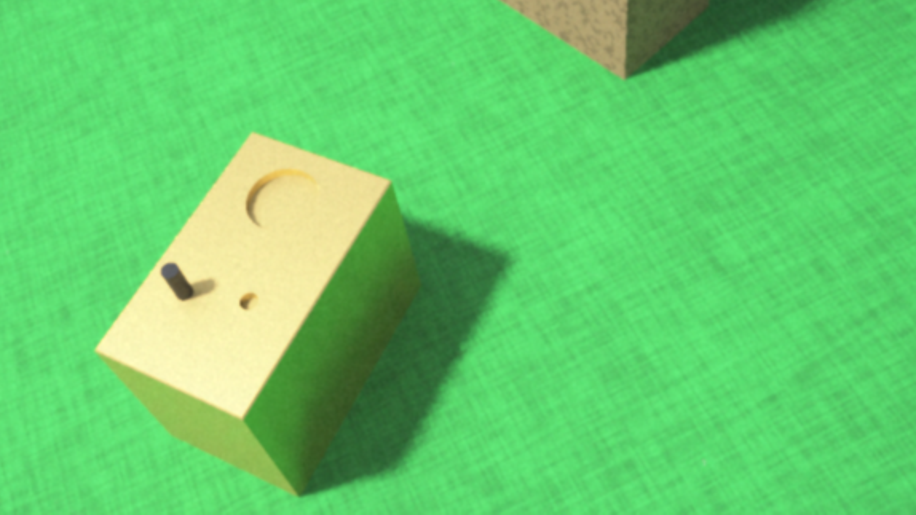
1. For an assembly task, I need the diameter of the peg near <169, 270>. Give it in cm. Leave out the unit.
0.5
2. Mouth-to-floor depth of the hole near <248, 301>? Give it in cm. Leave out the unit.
0.3
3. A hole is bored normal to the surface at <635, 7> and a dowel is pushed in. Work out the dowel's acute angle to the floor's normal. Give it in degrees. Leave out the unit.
90
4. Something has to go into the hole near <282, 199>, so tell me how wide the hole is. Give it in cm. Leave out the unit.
2.1
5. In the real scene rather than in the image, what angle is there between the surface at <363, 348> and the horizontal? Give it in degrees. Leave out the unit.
90
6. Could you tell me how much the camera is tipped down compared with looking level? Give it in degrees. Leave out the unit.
58
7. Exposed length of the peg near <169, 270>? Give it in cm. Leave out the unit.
1.2
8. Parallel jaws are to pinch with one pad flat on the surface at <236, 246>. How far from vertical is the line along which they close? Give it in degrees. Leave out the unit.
0
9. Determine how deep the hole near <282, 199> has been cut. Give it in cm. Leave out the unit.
0.3
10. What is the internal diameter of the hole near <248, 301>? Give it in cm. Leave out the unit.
0.5
